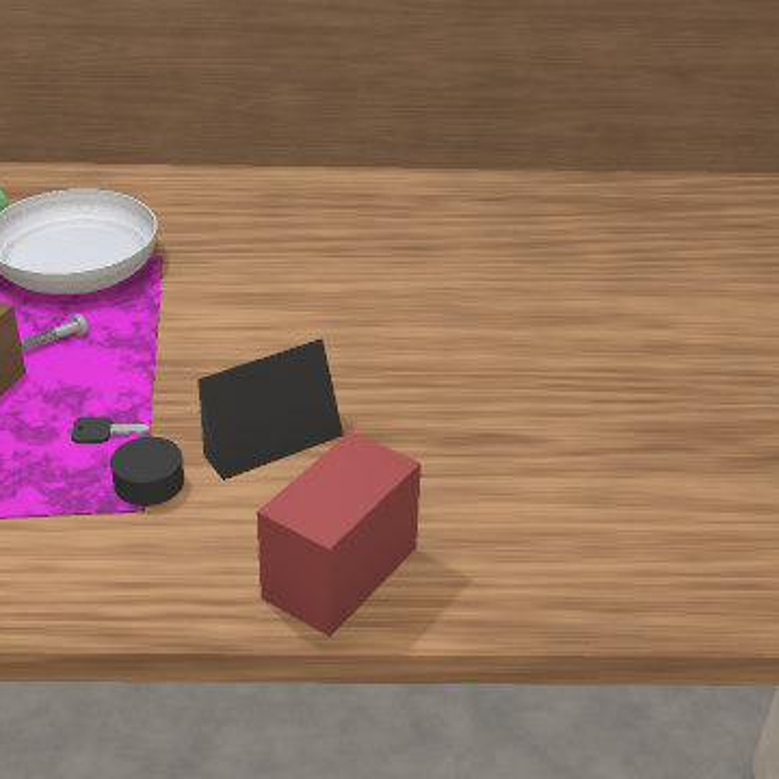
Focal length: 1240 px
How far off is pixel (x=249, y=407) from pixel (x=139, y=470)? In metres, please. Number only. 0.082
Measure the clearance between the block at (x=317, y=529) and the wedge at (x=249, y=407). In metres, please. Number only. 0.071
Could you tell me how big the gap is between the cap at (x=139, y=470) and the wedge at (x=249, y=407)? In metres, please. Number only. 0.020
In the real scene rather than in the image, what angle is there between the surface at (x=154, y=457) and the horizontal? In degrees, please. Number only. 0
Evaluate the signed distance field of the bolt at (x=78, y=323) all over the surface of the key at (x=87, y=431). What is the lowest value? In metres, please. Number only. 0.091
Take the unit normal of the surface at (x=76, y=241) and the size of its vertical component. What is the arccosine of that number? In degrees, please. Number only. 0
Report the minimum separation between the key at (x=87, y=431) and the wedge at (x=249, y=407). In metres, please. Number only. 0.046
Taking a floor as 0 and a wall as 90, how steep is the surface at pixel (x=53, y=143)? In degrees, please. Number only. 90
